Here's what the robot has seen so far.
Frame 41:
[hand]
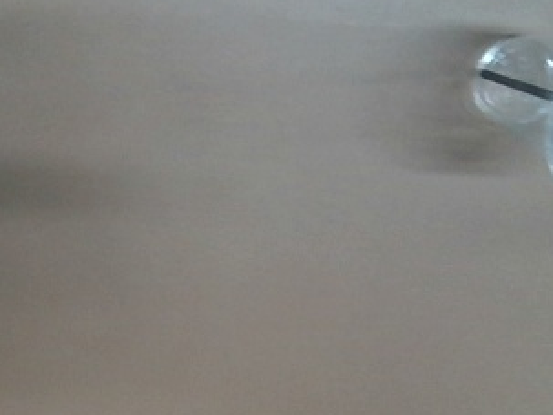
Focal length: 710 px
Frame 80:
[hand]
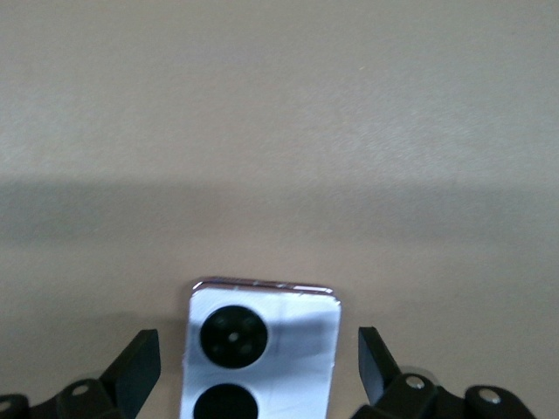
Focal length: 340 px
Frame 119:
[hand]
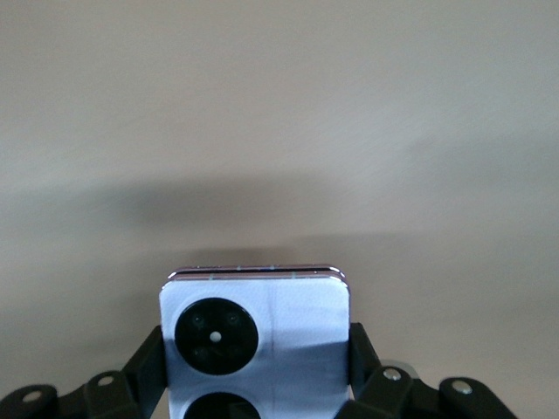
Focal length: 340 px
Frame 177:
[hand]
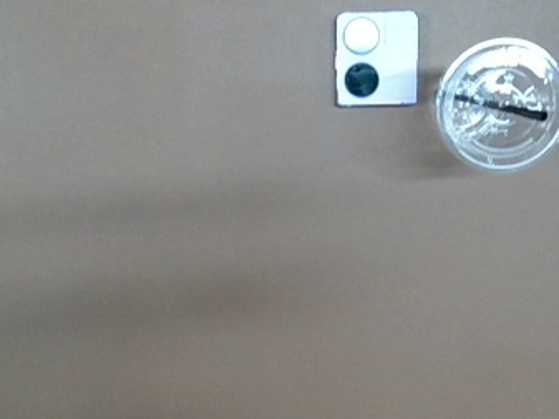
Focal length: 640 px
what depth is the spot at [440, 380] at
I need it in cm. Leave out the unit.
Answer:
64.7
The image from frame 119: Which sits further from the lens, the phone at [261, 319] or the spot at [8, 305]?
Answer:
spot at [8, 305]
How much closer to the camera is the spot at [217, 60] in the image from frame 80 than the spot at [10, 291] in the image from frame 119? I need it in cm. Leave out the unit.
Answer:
5.5
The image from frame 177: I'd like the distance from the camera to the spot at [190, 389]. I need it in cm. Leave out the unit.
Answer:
66.8
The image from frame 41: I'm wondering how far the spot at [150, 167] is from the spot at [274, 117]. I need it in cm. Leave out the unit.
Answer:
9.4
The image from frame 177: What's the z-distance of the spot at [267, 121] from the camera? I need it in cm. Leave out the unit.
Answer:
61.5
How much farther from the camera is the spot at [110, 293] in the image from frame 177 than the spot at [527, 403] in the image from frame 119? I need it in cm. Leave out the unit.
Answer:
44.2
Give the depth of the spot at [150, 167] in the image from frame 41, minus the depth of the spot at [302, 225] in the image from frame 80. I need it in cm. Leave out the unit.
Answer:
32.8
